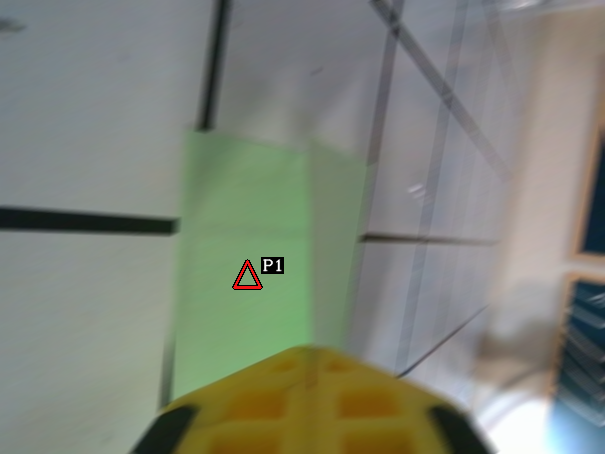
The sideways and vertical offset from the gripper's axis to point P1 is 2 cm left and 1 cm up.
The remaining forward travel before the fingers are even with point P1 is 3 cm.
